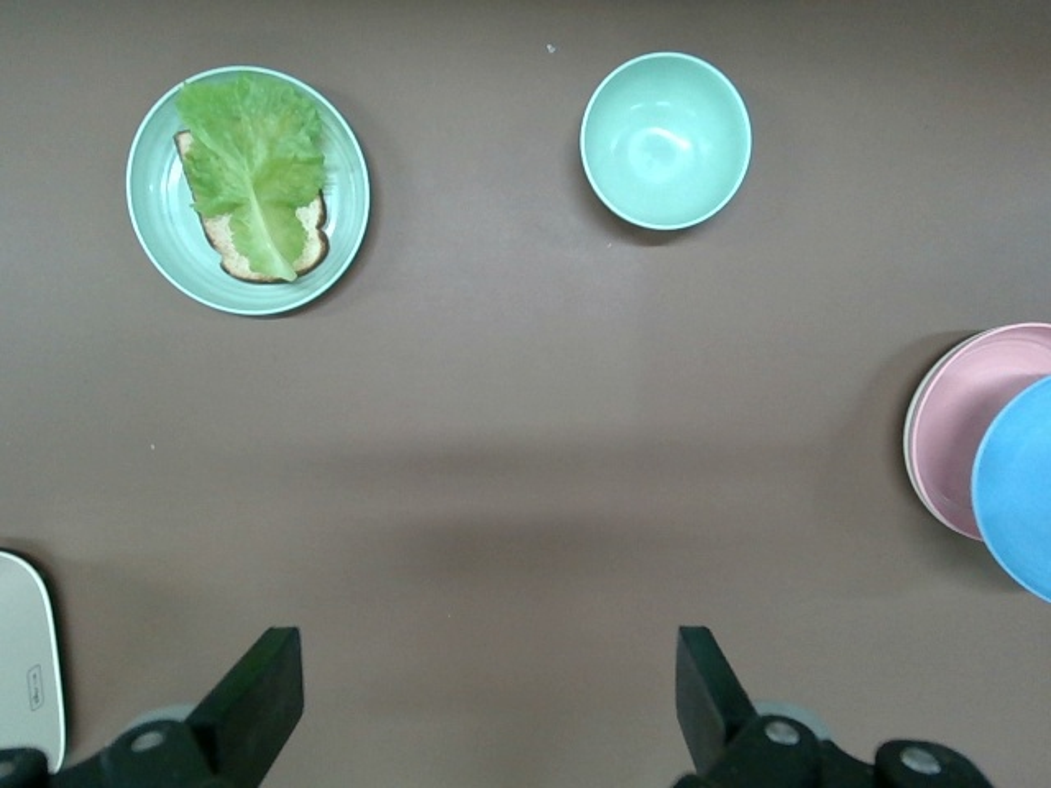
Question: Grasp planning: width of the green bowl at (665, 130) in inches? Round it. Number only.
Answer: 5

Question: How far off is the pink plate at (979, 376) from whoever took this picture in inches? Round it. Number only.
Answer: 22

